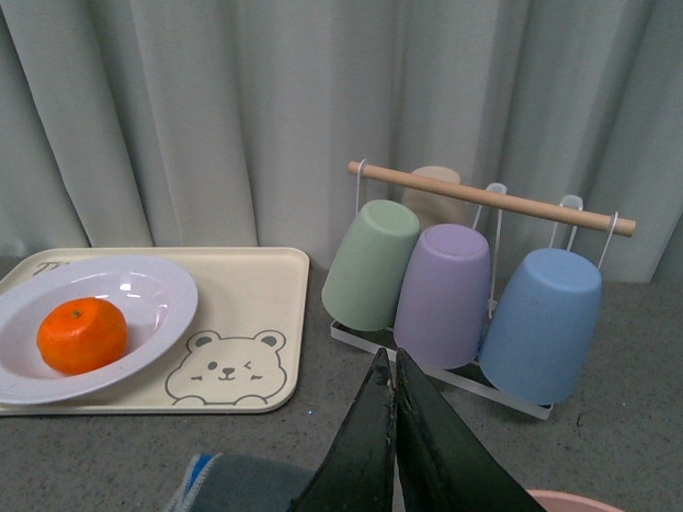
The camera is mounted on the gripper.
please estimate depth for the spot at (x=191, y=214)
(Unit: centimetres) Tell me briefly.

Estimated at 56.0 centimeters.

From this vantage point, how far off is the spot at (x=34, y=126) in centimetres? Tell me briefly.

49.5 centimeters, roughly.

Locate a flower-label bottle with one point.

This photo doesn't show any flower-label bottle.

